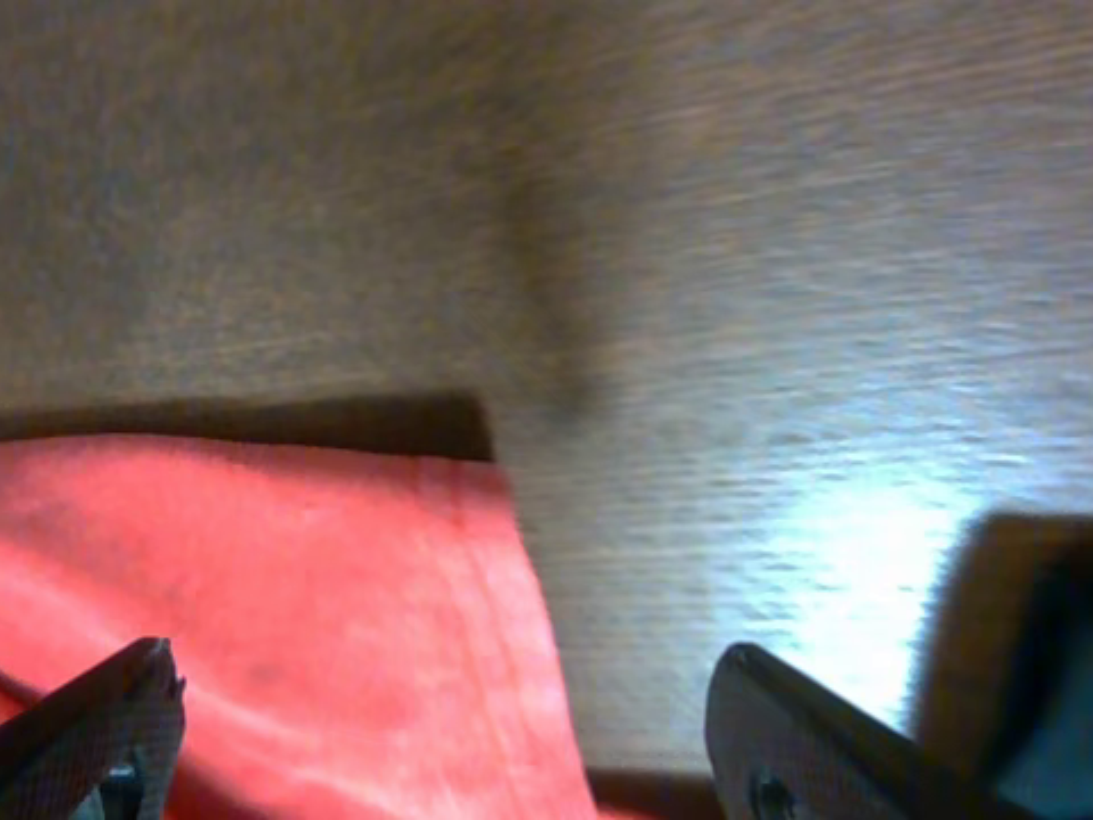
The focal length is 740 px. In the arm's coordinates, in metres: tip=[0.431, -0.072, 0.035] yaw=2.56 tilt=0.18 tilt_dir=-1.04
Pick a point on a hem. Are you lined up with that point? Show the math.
Hem: pixel (474, 616)
Going straight down, the gripper lands at: (482, 522)
Gap right in the picture: about -0.001 m
Gap up in the picture: about -0.021 m
Picture right, in the arm's axes = (cos(yaw), sin(yaw)) = (cos(2.56), sin(2.56)) = (-0.836, 0.549)
Picture up, in the arm's axes = (-sin(yaw), cos(yaw)) = (-0.549, -0.836)
Move = gap right * picture right + gap up * picture up = -0.001 * (-0.836, 0.549) + (-0.021) * (-0.549, -0.836) = (0.012, 0.017) m
Goal = tip + move = (0.431, -0.072) + (0.012, 0.017) = (0.443, -0.055) m
Length of the move = sqrt(0.012^2 + 0.017^2) = 0.021 m
Lined up (within 0.02 m)? 0.021 >= 0.02, so no
